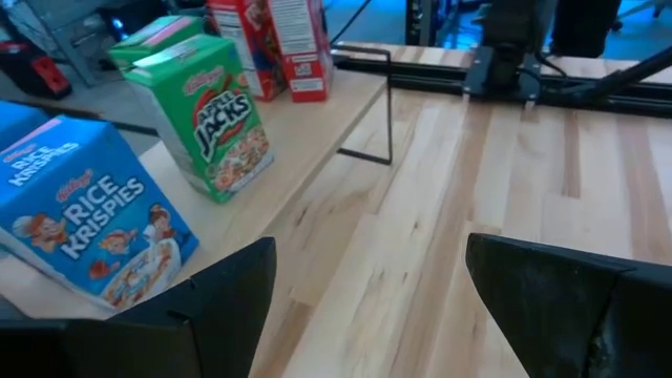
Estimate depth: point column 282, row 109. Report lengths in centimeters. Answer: 40.8 cm or so.
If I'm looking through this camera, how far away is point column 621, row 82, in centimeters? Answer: The camera is 54.3 cm from point column 621, row 82.
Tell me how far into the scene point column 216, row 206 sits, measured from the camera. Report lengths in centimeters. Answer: It's about 30.6 cm away.
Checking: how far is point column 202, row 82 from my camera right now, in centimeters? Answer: I'd say 25.6 cm.
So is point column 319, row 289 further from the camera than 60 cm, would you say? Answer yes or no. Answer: No
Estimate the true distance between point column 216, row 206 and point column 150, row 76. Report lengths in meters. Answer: Roughly 0.119 m in a straight line.
